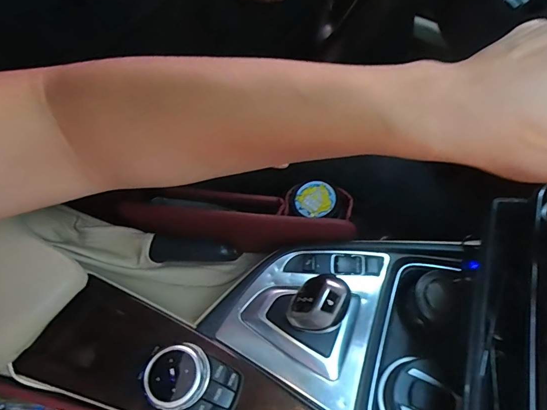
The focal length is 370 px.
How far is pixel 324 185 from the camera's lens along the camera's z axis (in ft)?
1.53

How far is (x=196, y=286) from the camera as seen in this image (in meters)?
0.53

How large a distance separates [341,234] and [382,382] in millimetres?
168

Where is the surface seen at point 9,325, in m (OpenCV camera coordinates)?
(-0.253, 0.117, 0.398)

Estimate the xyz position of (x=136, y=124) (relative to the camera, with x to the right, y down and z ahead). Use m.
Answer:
(-0.076, -0.046, 0.222)

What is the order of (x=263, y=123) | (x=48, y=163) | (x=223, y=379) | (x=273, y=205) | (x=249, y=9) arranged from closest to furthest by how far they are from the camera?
1. (x=263, y=123)
2. (x=48, y=163)
3. (x=223, y=379)
4. (x=273, y=205)
5. (x=249, y=9)

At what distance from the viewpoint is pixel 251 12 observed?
64.2 centimetres

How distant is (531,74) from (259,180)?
381 millimetres

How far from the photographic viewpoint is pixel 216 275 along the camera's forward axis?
1.729 ft

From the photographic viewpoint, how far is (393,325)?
42.6cm

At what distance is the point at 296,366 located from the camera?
1.322ft

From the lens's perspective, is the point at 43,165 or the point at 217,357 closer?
the point at 43,165

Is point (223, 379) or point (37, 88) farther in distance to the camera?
point (223, 379)

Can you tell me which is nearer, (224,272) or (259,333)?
(259,333)

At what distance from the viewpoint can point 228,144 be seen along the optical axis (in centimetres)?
22.6

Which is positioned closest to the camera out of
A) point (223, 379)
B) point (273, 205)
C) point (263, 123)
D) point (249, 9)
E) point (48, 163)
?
point (263, 123)

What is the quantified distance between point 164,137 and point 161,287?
13.58 inches

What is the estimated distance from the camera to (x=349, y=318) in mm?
415

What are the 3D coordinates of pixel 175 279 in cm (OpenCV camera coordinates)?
(-12.9, 10.1, 52.7)

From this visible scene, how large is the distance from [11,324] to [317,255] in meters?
0.32

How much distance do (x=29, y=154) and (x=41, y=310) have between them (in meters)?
0.24

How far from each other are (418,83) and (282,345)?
0.32 metres

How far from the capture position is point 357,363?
1.306ft
